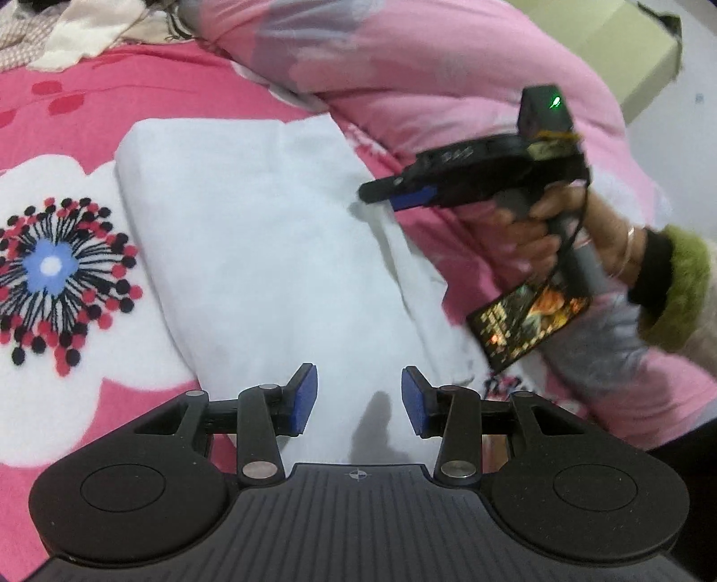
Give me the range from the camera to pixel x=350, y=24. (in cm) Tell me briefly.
Its depth is about 31.7 centimetres.
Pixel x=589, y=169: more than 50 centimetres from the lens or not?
no
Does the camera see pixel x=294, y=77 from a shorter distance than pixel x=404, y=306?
no
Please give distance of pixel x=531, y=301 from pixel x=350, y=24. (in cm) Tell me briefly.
My estimate is 40.1 centimetres.
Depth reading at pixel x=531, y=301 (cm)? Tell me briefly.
Around 34.4 centimetres.
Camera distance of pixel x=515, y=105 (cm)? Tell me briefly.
35.1 centimetres.
